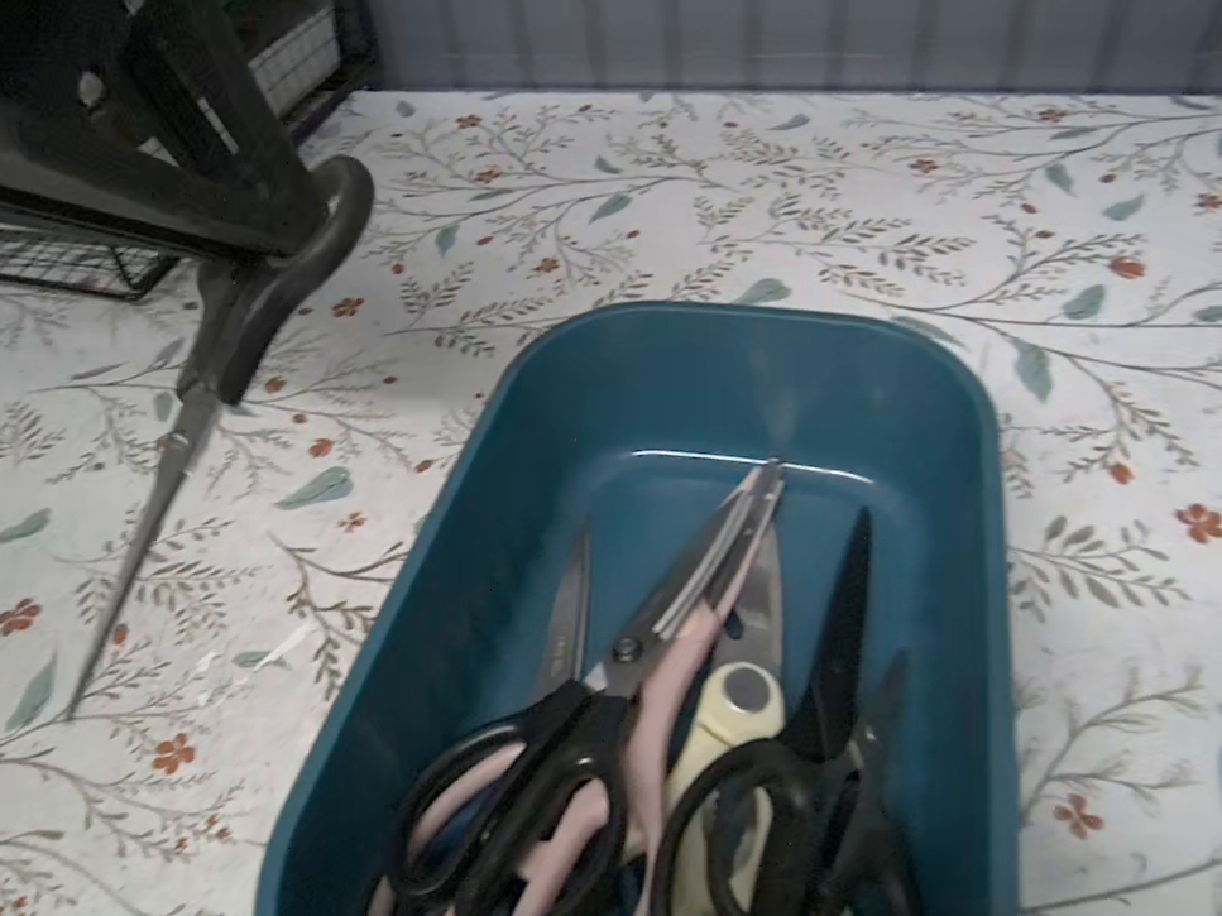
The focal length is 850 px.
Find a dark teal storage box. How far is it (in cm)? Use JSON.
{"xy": [652, 397], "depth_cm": 33.9}
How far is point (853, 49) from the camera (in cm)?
57.2
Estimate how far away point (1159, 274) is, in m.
0.415
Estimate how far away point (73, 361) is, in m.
0.450
